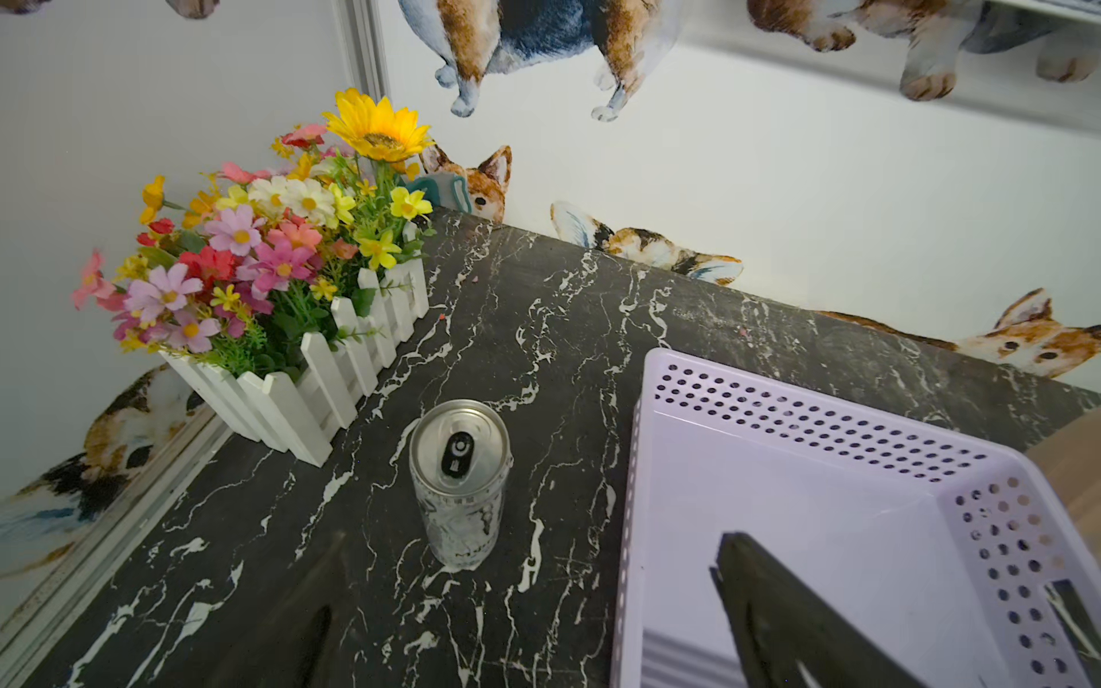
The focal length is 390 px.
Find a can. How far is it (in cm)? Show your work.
Pixel: (460, 457)
Endpoints: (415, 492), (507, 477)
Size in pixels = √((507 - 415)² + (492 - 477)²) = 93 px
Physical size ≈ 4.8 cm
Distance = focal length · physical size / size in pixels = 390 · 4.8 / 93 = 20.1 cm
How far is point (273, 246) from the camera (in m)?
0.245
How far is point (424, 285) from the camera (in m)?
0.431
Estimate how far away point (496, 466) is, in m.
0.207
